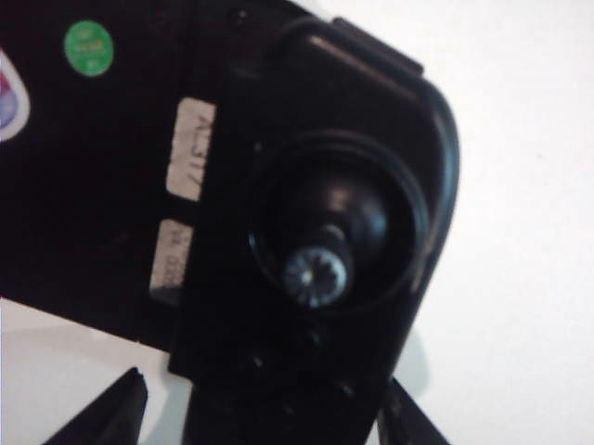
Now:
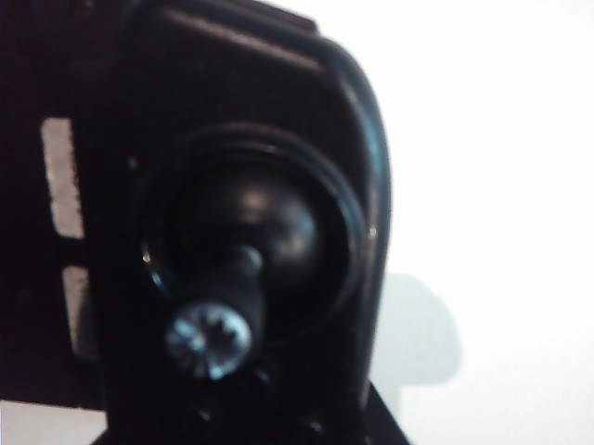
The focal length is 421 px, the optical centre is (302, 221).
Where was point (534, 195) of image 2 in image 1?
out of view
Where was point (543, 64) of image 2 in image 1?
out of view
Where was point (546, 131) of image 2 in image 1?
out of view
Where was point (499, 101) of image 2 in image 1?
out of view
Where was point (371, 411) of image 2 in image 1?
on the gripper
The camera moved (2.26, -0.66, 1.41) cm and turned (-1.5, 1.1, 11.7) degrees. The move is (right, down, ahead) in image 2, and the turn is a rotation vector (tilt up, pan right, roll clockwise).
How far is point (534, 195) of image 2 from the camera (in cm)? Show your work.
In image 1: out of view, so can't triangulate
Depth ≈ 9.6 cm
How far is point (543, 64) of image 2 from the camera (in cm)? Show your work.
In image 1: out of view, so can't triangulate
Depth ≈ 8.5 cm
